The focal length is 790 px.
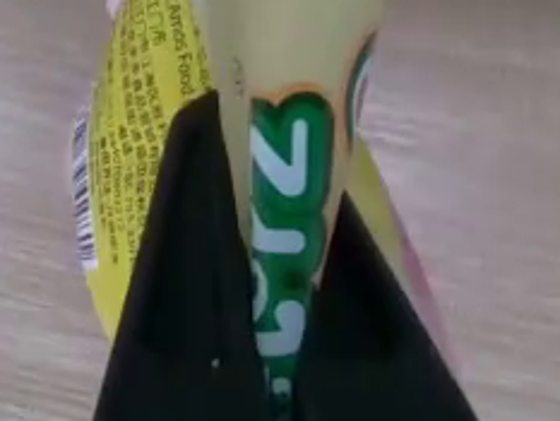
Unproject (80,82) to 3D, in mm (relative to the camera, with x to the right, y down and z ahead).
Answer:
(-75, -48, 285)

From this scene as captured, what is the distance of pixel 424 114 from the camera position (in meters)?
0.289

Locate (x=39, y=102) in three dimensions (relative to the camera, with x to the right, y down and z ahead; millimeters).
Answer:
(-91, -41, 283)

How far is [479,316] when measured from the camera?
27.8 centimetres

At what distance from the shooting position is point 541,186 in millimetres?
287

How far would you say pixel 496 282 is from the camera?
281mm

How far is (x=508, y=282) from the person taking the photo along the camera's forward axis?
281 millimetres

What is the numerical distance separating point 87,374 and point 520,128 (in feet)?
0.573

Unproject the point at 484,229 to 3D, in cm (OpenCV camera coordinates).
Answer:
(6.9, 0.6, 28.4)

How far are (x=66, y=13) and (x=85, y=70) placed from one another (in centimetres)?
2.6

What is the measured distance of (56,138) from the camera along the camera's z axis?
281 mm

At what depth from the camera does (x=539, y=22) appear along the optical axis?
297 mm

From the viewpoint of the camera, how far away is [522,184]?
287 mm

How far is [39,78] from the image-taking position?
11.21 inches
